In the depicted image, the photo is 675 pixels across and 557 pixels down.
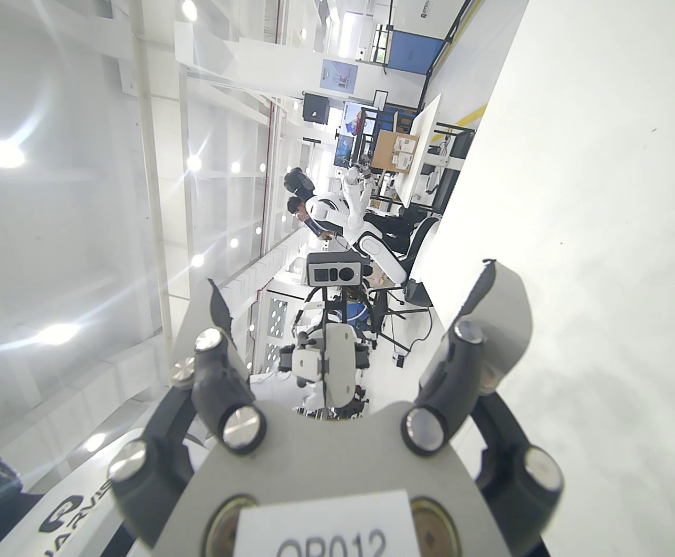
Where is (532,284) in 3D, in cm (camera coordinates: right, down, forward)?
(19.8, 1.7, 24.6)

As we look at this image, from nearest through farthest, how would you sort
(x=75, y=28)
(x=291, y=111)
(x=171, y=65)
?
(x=75, y=28) → (x=171, y=65) → (x=291, y=111)

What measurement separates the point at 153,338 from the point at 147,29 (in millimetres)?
4315

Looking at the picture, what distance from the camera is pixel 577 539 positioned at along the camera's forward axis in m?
0.153

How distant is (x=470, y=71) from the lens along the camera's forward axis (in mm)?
2531

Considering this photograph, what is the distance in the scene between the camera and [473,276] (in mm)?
361

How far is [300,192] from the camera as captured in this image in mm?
1953

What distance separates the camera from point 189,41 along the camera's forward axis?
275.0 centimetres

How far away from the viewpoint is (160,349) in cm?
422.9

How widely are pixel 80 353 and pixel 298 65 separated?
5.422m

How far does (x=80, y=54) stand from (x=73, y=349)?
325.2cm

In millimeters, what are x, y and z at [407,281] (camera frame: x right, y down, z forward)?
(583, 119, 2078)

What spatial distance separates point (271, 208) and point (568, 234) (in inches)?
241.97

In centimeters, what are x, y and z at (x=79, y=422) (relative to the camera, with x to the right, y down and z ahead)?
(-347.9, 205.4, 306.5)

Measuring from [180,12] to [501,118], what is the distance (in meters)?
4.150

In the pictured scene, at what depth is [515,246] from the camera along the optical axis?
11.17 inches

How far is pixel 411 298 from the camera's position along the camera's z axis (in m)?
1.913

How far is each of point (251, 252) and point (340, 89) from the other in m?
4.061

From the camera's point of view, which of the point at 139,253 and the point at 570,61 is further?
the point at 139,253

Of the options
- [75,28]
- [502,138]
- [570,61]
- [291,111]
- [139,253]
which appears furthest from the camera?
[291,111]

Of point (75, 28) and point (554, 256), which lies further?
point (75, 28)

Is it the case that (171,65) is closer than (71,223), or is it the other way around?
(71,223)

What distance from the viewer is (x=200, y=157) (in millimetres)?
3828
